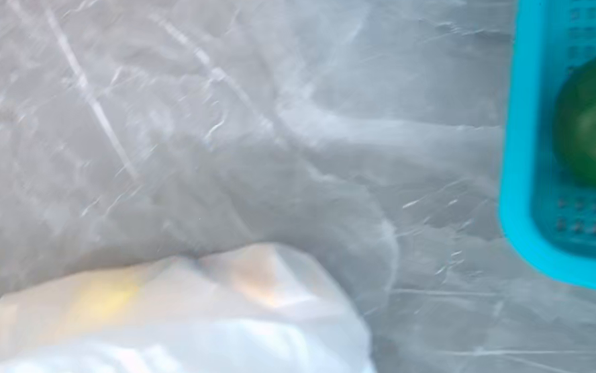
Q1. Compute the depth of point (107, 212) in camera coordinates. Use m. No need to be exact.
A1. Approximately 0.44 meters.

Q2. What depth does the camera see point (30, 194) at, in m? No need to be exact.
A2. Maybe 0.46 meters.

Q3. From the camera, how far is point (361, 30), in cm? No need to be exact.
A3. 45 centimeters from the camera.

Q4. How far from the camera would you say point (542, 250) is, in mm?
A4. Point (542, 250) sits about 279 millimeters away.

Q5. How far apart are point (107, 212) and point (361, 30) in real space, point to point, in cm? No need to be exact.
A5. They're about 29 centimeters apart.

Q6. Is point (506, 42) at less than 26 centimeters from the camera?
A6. no

